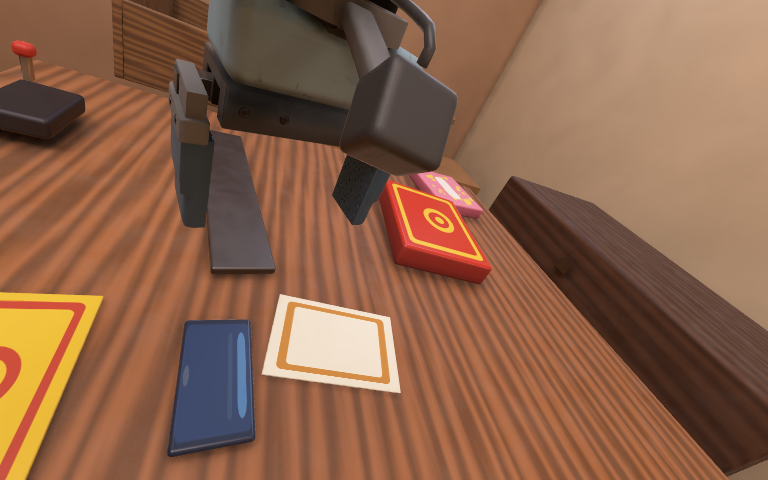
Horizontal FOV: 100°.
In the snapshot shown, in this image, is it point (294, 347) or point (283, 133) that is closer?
point (283, 133)

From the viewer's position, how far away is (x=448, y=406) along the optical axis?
0.445 meters

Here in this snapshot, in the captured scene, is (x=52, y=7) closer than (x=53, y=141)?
No

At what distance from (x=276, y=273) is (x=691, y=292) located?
110.0 cm

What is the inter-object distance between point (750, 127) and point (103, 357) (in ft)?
5.573

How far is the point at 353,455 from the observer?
0.348 meters

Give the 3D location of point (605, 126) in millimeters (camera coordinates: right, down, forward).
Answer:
(1002, -513, 1459)

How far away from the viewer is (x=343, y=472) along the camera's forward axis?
33.1 cm

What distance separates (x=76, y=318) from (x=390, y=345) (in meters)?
0.372

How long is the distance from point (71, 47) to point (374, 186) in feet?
7.043

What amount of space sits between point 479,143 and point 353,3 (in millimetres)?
2272

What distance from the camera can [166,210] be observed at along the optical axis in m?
0.525

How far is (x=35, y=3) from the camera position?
140.5 cm

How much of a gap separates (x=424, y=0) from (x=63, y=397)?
6.985ft

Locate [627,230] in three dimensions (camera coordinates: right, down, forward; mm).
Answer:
(921, -36, 1220)

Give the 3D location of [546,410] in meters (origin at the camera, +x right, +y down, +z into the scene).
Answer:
(0.258, 0.270, 0.511)

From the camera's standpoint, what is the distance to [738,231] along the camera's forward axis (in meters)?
1.026

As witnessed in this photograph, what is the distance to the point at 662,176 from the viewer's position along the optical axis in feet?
4.045

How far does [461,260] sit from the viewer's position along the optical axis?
679 mm

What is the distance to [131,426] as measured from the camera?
0.293 m

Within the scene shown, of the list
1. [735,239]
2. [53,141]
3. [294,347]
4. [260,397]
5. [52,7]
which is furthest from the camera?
[52,7]

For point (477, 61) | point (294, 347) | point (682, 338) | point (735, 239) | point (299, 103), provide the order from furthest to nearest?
point (477, 61) > point (735, 239) > point (682, 338) > point (294, 347) > point (299, 103)

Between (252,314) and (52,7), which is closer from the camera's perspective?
(252,314)
